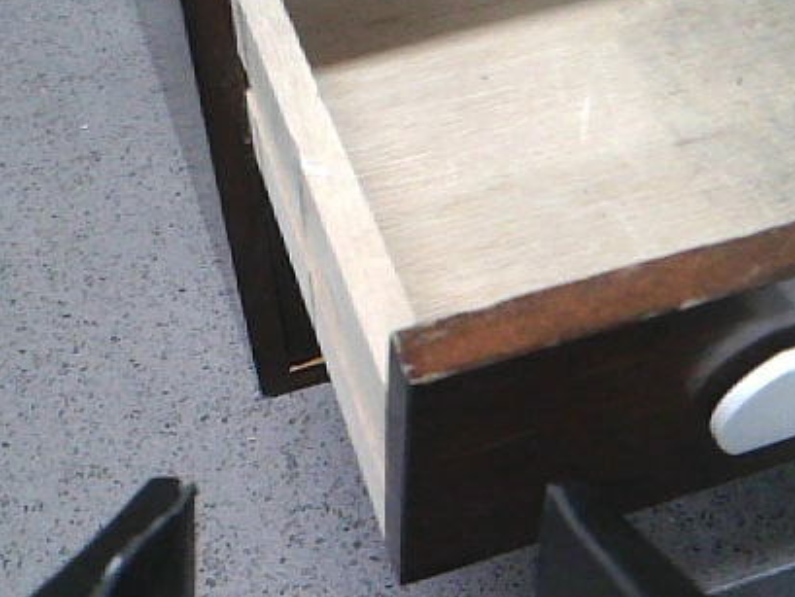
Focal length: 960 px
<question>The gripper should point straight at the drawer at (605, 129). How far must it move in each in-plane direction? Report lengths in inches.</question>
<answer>2.7 inches to the right, 0.6 inches up</answer>
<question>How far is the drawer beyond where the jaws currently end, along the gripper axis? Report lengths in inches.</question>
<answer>~6.8 inches</answer>
